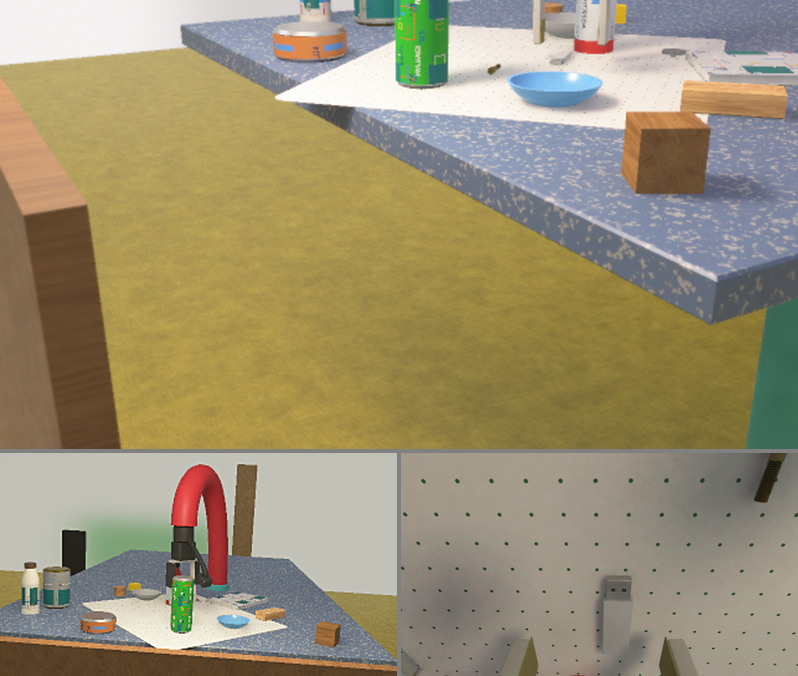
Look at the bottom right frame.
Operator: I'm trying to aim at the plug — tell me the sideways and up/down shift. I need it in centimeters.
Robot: 1.0cm to the right and 1.3cm up
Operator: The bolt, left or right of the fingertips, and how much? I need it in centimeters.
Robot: 6.3cm to the right
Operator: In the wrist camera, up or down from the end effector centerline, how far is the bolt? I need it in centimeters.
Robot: 8.1cm up
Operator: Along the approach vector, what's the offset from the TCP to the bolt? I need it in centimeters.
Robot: 1.3cm
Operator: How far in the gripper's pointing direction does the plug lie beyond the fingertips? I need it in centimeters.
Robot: 1.2cm
